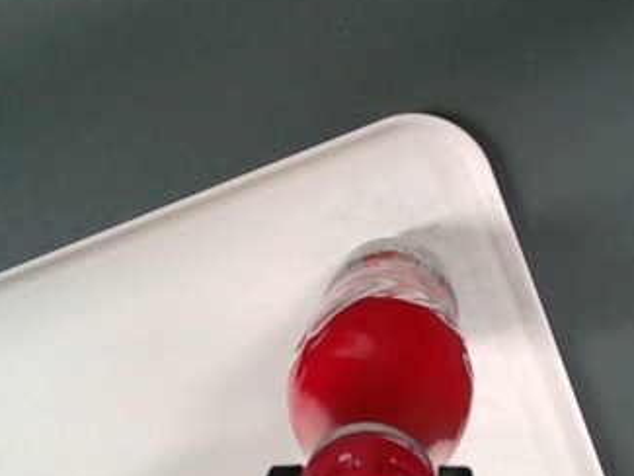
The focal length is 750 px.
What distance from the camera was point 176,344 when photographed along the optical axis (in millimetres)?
347

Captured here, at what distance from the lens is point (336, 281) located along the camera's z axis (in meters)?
0.26

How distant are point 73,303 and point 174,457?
8.4cm

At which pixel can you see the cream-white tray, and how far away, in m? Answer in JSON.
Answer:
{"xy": [47, 408], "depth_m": 0.360}

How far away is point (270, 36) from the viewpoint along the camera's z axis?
323 mm

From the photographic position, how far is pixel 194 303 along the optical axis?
34.3cm

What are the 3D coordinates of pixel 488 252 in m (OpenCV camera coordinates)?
(0.074, 0.006, 0.319)

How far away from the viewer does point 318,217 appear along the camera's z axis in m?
0.33

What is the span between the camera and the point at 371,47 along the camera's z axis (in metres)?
0.32

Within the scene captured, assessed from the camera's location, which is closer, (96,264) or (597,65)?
(597,65)

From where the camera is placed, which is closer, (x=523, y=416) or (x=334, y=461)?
(x=334, y=461)

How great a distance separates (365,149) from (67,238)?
5.48 inches

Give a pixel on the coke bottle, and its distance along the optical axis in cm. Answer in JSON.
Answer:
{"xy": [381, 379], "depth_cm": 17.1}

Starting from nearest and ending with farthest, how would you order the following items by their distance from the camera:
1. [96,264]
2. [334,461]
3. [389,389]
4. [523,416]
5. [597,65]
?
[334,461], [389,389], [597,65], [523,416], [96,264]

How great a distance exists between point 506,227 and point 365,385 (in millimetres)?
164

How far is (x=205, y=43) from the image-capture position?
1.075ft

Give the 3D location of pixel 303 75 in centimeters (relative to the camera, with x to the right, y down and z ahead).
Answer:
(-0.5, -6.9, 32.3)

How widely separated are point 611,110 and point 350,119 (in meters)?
0.11

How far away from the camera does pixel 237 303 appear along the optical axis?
13.39 inches
